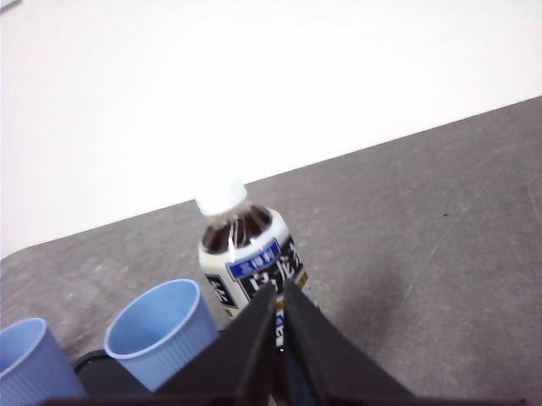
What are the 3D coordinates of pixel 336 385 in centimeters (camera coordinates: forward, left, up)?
(6.9, -1.1, -3.3)

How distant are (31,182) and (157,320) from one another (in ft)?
2.360

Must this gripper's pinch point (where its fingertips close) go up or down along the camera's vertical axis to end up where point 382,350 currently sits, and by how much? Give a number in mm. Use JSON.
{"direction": "down", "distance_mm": 100}

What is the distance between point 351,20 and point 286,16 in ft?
0.349

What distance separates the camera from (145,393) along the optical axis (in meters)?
0.389

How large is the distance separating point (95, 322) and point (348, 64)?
573mm

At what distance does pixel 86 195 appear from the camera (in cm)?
88.1

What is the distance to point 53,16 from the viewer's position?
2.280ft

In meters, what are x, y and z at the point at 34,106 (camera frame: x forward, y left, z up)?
(0.789, 0.501, 0.197)

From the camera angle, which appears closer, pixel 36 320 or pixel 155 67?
pixel 36 320

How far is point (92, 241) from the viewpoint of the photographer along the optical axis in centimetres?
85.0

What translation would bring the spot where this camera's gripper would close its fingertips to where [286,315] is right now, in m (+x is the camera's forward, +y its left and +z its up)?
(-0.022, -0.001, -0.001)

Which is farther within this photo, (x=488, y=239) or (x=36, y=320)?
(x=488, y=239)

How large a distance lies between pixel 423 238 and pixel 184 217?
48.8 centimetres

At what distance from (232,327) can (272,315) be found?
0.013 metres

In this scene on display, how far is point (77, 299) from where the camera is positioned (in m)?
0.633

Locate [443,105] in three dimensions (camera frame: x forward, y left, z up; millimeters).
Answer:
(674, -291, 170)

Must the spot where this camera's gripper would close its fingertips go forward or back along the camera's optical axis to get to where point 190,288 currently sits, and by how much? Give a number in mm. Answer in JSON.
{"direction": "forward", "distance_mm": 209}

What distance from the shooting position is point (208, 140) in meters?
0.773

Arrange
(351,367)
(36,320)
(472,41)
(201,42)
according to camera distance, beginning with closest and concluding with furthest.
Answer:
(351,367) < (36,320) < (472,41) < (201,42)

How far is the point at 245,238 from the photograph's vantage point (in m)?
0.224

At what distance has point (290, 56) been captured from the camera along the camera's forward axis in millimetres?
670

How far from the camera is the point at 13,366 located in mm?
321

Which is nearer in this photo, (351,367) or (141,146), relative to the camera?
(351,367)

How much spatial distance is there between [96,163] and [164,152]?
164mm

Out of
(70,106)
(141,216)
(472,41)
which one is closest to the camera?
(472,41)

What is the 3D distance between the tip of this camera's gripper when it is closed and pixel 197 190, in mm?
123
